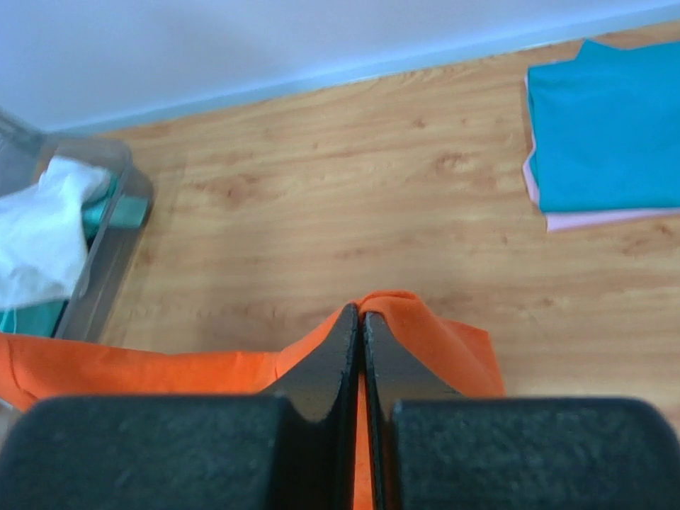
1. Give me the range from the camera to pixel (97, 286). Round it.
70 centimetres
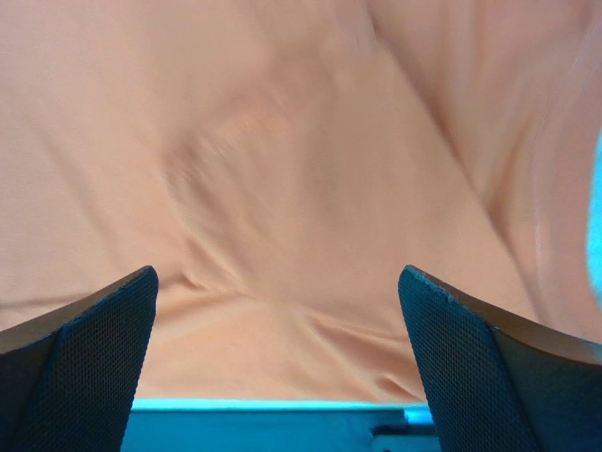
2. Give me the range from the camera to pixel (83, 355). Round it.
9 centimetres
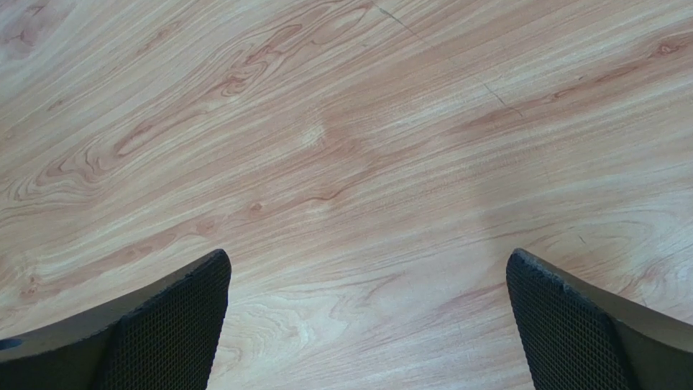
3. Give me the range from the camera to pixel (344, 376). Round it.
28 centimetres
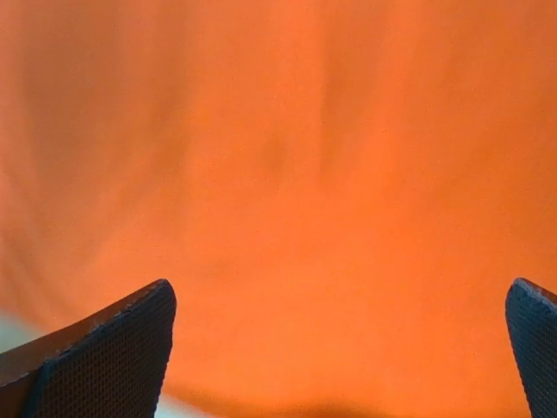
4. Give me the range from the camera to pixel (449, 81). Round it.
29 centimetres
